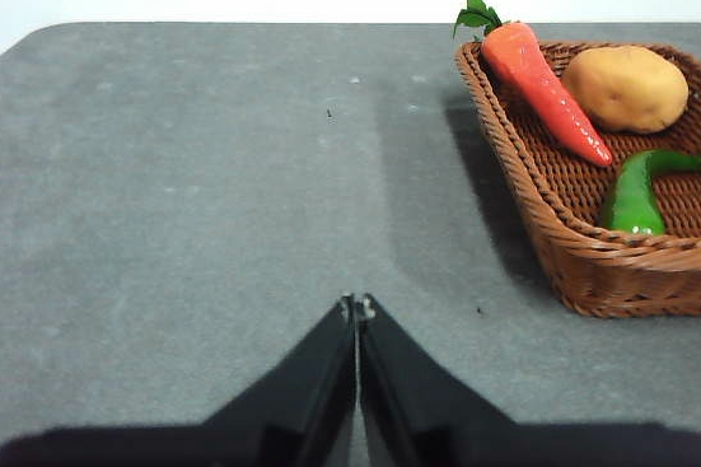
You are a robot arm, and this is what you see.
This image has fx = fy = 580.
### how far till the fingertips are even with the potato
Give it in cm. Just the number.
30.8

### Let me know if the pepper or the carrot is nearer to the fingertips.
pepper

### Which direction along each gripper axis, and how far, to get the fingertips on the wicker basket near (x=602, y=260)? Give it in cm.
right by 10.4, then down by 4.0, then forward by 10.6

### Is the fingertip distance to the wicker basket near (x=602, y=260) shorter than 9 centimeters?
no

